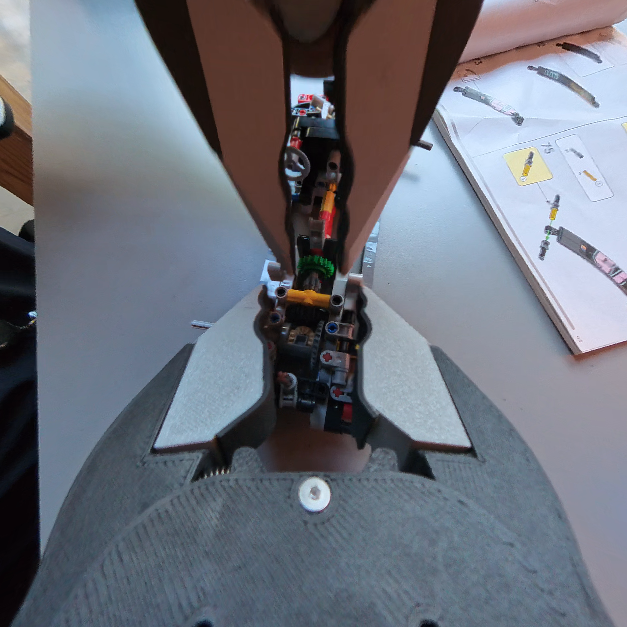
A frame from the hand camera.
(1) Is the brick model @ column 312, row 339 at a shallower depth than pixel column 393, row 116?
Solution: no
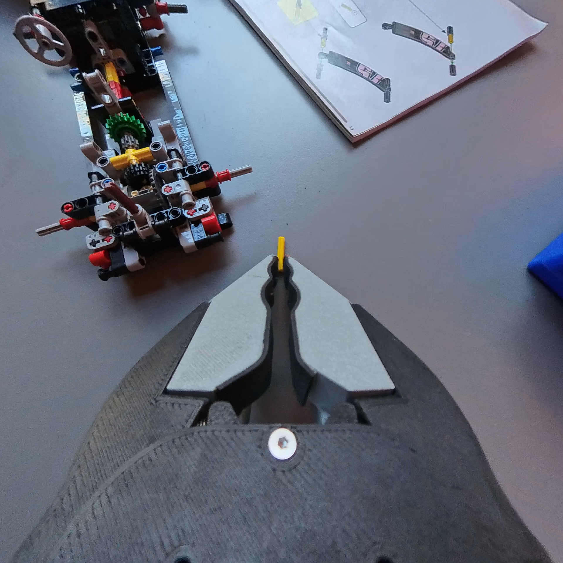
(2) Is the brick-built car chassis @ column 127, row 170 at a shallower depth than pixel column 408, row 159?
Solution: yes
